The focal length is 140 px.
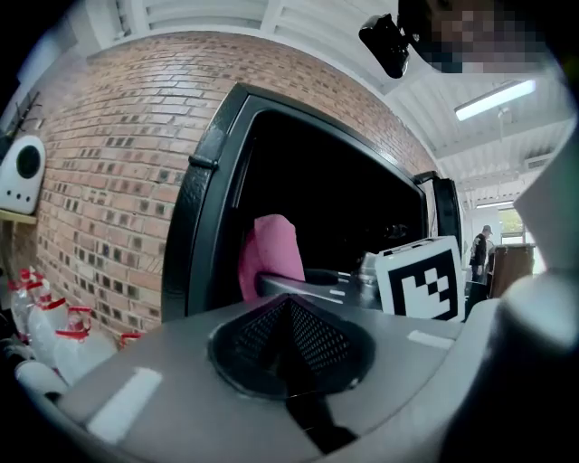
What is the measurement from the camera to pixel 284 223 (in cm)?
15.0

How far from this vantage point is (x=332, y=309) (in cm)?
7.6

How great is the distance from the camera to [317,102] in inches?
23.66

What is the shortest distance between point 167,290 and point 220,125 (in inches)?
5.15

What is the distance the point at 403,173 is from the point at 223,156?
10.37 inches

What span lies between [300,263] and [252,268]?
0.06m

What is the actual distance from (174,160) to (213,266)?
52.4cm

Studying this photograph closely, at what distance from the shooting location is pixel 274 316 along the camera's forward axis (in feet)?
0.29

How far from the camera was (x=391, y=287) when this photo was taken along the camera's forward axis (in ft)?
0.22

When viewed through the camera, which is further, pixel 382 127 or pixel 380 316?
pixel 382 127

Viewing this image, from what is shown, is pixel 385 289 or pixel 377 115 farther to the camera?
pixel 377 115

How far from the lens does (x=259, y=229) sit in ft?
0.50

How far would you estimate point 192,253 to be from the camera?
3.01 inches

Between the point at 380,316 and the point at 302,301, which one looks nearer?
the point at 380,316

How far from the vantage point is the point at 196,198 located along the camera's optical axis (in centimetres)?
8.1

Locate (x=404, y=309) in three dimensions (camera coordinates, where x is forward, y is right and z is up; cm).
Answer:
(6.3, 7.2, -5.1)

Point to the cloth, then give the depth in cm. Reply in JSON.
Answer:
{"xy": [270, 257], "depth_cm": 14.2}

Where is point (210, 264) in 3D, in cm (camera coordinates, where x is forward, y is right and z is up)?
(8.1, -5.2, -2.4)
